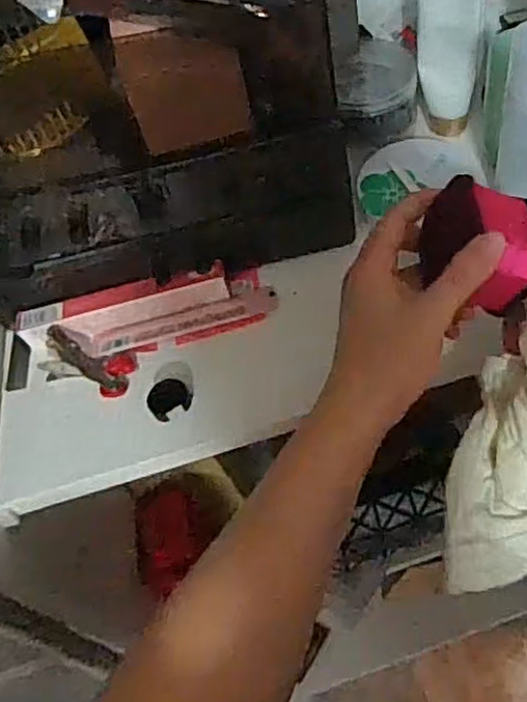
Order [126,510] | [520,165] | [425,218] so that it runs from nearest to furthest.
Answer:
[425,218]
[520,165]
[126,510]

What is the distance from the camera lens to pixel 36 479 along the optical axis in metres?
0.435

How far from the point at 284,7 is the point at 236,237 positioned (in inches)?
5.82

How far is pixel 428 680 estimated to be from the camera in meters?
1.191

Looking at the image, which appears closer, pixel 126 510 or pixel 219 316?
pixel 219 316

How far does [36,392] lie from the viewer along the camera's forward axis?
1.480ft

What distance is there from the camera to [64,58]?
36.5 cm

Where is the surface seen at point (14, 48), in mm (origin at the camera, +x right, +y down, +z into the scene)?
(-126, -158, 350)

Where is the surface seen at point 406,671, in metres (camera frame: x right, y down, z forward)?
(0.248, 0.515, 1.203)

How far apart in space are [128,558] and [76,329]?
270 millimetres

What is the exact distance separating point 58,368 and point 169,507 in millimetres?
261

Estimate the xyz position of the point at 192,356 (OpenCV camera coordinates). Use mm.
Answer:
(-41, -1, 447)

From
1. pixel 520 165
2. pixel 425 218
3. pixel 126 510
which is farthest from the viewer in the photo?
pixel 126 510

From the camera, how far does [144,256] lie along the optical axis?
1.438 ft

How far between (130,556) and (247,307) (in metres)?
0.297

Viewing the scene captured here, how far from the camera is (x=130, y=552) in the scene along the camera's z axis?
0.652m

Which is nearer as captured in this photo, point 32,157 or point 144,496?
point 32,157

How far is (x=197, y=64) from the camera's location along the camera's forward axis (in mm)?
353

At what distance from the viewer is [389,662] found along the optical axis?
47.42 inches

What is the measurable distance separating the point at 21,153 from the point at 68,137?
0.085 feet

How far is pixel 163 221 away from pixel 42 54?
11.6 cm

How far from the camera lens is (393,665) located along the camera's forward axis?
3.954 ft
